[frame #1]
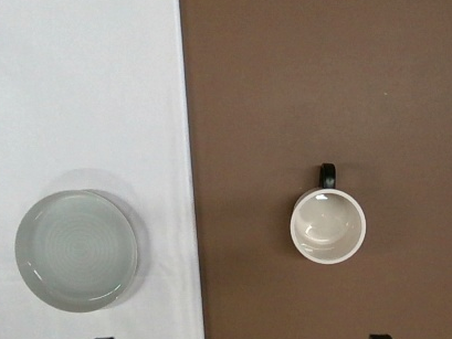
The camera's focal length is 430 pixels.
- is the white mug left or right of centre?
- Right
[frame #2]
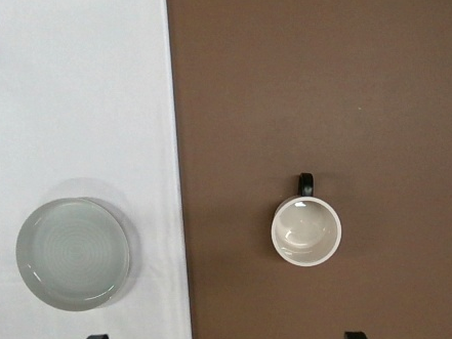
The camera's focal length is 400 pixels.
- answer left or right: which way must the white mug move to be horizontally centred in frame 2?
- Left
